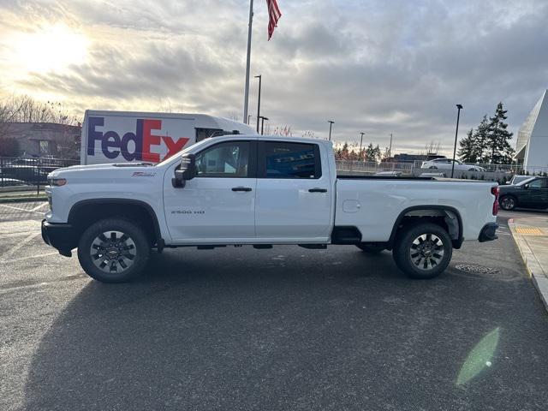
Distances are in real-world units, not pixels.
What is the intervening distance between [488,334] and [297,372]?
2.19 meters

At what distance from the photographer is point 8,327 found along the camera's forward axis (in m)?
3.85

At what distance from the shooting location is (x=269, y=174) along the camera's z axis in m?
5.35

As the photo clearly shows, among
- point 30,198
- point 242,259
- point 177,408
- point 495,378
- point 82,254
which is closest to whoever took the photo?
point 177,408

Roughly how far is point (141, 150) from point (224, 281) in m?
8.33

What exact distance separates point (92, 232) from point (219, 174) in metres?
1.82

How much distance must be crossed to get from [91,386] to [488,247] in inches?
327

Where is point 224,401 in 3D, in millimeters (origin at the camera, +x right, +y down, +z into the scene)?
(-351, 1396, 2787)

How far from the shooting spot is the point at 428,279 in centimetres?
587

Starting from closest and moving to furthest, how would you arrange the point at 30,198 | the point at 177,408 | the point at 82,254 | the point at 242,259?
the point at 177,408
the point at 82,254
the point at 242,259
the point at 30,198

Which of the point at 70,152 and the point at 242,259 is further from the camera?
the point at 70,152

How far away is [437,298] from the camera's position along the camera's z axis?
5.09 m

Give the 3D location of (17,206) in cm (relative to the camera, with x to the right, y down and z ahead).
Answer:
(-826, 4, 1257)

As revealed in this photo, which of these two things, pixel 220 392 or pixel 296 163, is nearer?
pixel 220 392

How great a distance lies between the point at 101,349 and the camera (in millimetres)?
3473

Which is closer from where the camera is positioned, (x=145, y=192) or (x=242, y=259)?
(x=145, y=192)

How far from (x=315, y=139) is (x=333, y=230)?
1.34m

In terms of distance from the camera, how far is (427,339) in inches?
153

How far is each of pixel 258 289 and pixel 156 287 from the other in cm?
135

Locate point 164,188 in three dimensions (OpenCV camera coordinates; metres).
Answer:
(-1.43, -0.22, 5.12)

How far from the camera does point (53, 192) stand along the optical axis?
5.04 m

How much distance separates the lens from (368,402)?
2807 mm

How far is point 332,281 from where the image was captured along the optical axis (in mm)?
5695
